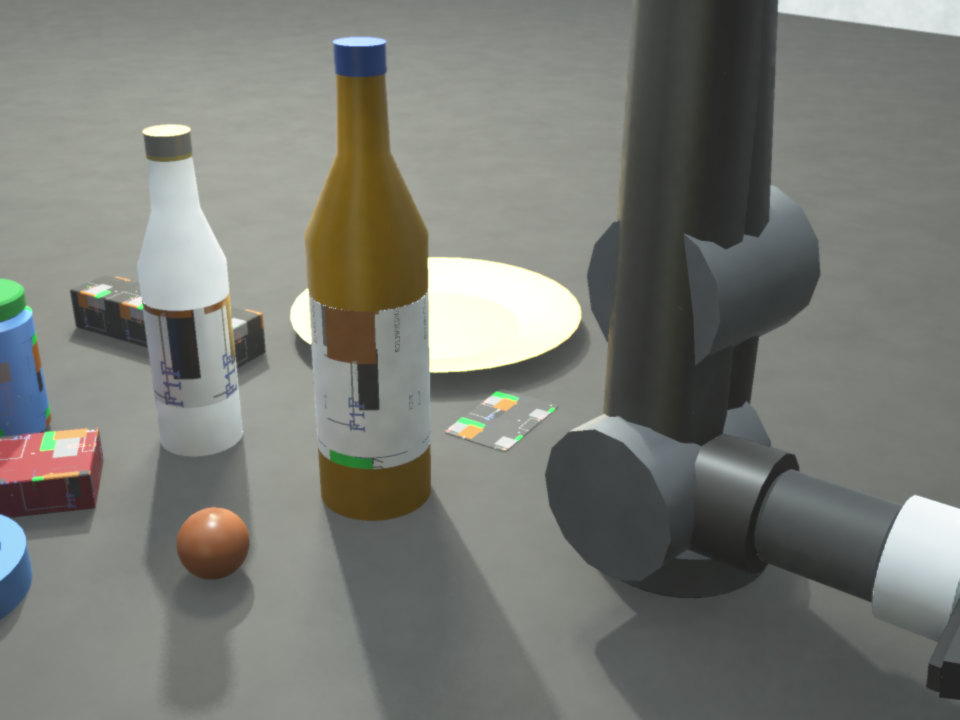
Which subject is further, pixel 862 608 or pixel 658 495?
pixel 862 608

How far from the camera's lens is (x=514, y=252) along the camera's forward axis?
1.178m

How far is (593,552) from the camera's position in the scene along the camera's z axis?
611 millimetres

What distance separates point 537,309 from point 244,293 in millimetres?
293

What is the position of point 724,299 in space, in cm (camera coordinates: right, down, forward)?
(12.5, -3.1, 55.0)

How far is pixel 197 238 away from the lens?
0.725 m

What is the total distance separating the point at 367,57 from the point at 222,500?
0.314 meters

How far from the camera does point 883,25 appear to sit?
2.709 m

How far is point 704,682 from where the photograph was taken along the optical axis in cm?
57.5

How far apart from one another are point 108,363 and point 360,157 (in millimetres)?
402

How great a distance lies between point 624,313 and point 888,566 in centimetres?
18.3

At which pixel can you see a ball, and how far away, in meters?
(213, 543), 0.627 meters

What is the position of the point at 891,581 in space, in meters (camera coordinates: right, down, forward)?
(0.198, 0.106, 0.517)

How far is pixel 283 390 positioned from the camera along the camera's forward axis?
34.49 inches

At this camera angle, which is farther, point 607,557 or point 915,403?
point 915,403

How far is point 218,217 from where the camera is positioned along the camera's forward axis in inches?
50.26

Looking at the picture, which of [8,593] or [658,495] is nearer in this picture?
[658,495]

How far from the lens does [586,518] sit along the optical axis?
60.7 cm
